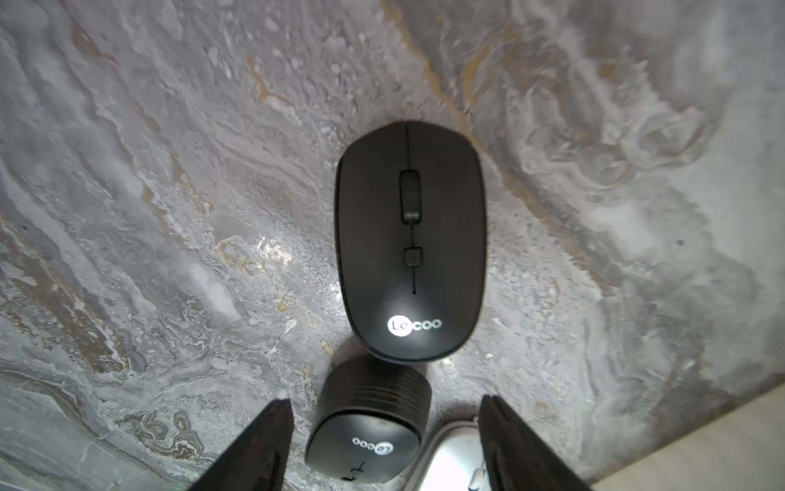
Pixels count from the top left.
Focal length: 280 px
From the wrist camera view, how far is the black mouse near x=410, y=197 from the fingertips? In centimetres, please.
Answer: about 6.8 centimetres
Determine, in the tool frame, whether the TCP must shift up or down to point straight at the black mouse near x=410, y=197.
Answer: up
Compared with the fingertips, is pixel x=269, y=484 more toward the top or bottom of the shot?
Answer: bottom
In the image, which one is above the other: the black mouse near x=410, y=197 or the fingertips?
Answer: the black mouse near x=410, y=197
